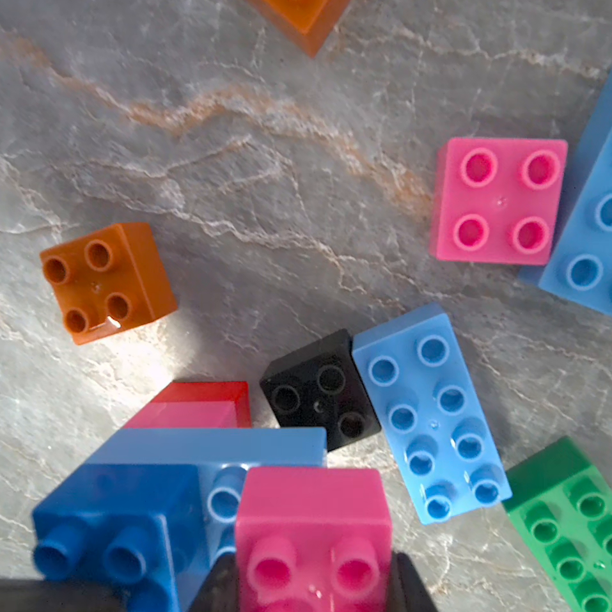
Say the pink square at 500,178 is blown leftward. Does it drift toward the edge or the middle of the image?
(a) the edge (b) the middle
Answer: b
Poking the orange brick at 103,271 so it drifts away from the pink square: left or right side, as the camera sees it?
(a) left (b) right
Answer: b
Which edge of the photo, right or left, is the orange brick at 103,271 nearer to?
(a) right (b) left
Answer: b
